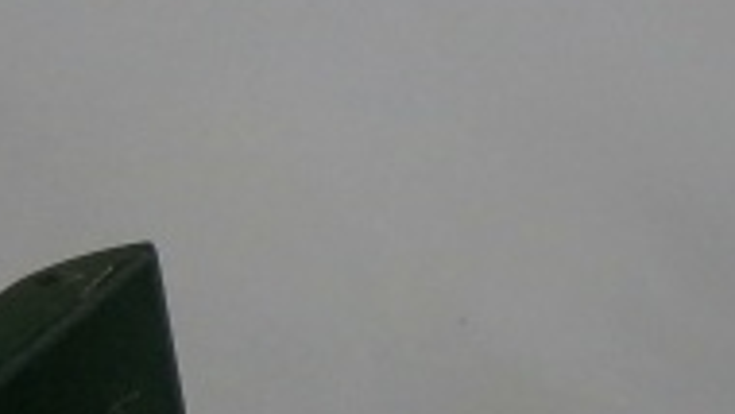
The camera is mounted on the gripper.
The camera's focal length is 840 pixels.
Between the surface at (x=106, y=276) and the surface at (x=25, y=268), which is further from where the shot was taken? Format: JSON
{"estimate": "surface at (x=25, y=268)"}
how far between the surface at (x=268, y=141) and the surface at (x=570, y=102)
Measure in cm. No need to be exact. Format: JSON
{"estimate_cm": 8}
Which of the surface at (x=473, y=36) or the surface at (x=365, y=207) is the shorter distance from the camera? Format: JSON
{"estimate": "surface at (x=365, y=207)"}
